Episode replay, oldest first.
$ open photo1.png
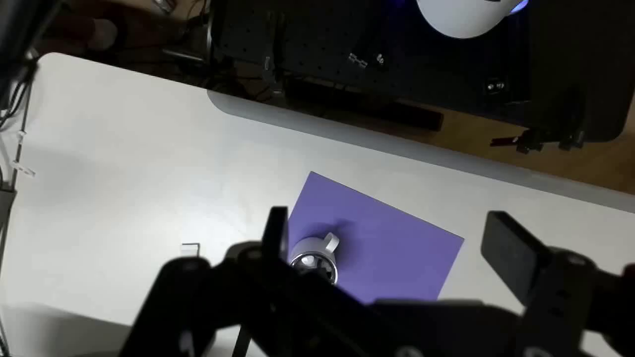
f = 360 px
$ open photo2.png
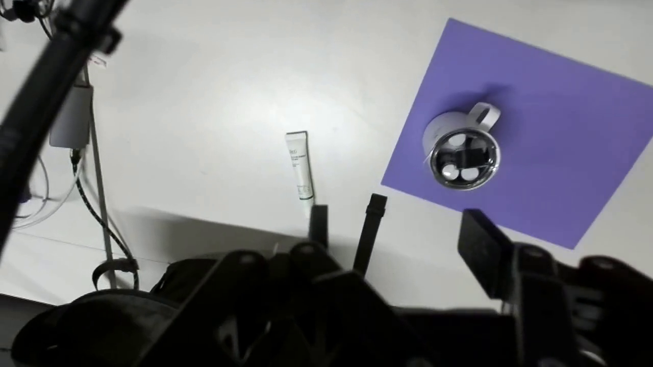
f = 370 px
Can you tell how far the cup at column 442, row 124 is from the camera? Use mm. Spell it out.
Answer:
four hundred ninety-nine millimetres
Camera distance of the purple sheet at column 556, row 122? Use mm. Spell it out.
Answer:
five hundred thirty-one millimetres
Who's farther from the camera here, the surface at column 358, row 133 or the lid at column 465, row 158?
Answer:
the surface at column 358, row 133
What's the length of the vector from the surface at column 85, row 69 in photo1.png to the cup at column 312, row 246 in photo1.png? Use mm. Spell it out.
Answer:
five hundred twenty-four millimetres
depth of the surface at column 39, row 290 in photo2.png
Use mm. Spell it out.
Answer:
eight hundred one millimetres
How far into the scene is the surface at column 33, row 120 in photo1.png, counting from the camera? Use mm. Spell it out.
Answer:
six hundred seventy-two millimetres
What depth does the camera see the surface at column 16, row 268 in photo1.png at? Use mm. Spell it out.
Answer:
six hundred ninety-nine millimetres
